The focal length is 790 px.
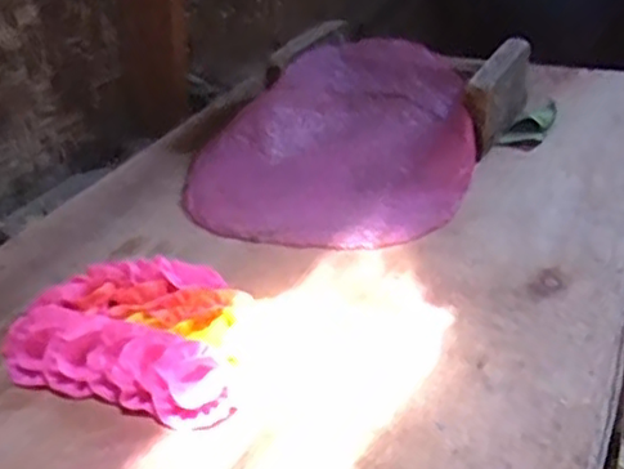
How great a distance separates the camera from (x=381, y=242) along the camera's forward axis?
2.706 ft

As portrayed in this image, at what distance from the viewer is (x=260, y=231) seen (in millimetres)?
868

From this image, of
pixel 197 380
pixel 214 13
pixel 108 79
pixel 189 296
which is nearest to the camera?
pixel 197 380

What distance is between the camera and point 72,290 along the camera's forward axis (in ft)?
2.422

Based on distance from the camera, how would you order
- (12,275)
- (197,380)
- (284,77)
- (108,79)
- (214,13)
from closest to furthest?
(197,380) < (12,275) < (284,77) < (108,79) < (214,13)

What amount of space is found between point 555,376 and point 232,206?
420mm

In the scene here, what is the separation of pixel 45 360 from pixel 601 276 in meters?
0.509

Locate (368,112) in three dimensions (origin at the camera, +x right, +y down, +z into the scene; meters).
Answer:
(0.072, -0.155, 1.017)

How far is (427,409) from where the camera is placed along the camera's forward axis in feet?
2.021

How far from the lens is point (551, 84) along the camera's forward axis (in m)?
1.100

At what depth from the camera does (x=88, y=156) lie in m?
1.210

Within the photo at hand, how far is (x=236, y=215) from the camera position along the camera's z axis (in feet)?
2.933

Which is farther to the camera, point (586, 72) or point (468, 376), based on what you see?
point (586, 72)

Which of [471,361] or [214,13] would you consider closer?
[471,361]

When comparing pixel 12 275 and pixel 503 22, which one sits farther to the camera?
pixel 503 22

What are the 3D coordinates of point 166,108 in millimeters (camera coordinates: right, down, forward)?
(-239, -206, 1301)

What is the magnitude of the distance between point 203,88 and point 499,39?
610 millimetres

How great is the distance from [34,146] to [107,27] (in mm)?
213

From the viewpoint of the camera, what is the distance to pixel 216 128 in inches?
40.77

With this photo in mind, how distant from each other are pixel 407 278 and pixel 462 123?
0.945 feet

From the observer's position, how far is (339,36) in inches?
43.13

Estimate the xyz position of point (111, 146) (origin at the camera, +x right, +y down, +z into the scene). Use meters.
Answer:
(-0.316, -0.139, 1.244)

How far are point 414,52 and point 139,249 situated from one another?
0.432 metres
